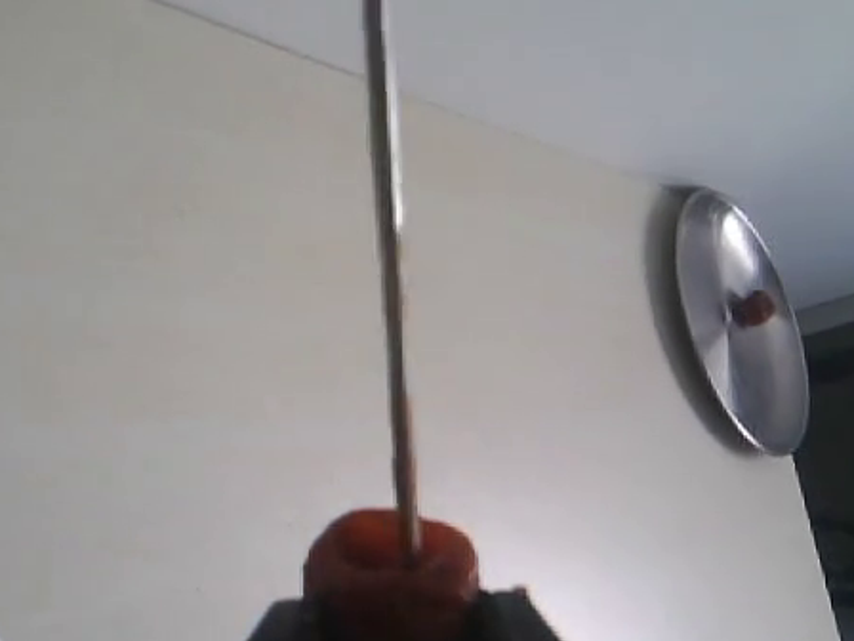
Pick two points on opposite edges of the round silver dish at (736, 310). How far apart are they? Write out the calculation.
True size ≈ 20.9 cm
Opposite edges: (690, 198), (791, 451)
Size in the image = √((791 - 690)² + (451 - 198)²) = 272 px
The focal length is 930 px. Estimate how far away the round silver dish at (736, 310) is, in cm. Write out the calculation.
Distance from the camera = focal length × true size / size in the image = 930 × 20.9 / 272 = 71.5 cm
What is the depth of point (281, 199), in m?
0.390
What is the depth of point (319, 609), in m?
0.114
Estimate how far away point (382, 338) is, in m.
0.416
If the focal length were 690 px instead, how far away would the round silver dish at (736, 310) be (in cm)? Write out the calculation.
Distance from the camera = focal length × true size / size in the image = 690 × 20.9 / 272 = 53.0 cm
